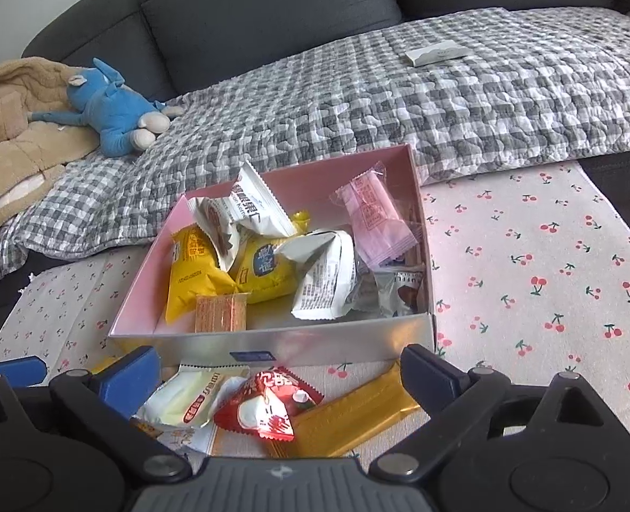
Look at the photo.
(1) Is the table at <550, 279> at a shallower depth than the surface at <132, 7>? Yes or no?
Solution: Yes.
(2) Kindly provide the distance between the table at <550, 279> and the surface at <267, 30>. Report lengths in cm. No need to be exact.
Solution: Estimated: 76 centimetres.
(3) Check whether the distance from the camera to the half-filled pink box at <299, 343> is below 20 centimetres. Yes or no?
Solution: No.
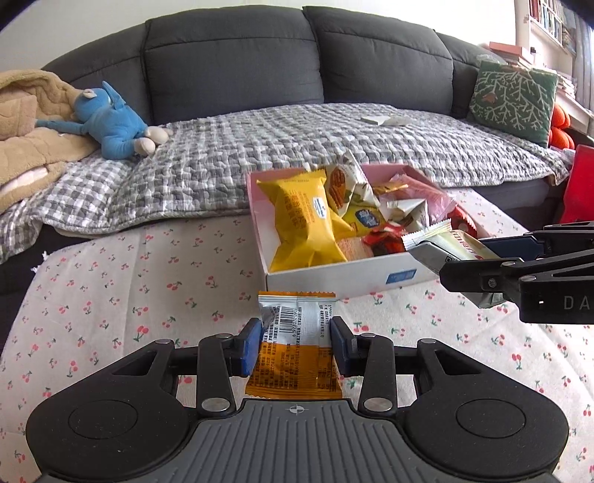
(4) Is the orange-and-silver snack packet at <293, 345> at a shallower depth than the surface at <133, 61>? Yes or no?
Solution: Yes.
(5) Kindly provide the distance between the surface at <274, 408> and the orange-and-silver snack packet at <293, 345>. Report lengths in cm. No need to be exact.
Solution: Estimated: 7 centimetres.
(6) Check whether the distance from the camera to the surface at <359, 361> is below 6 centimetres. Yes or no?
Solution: No.
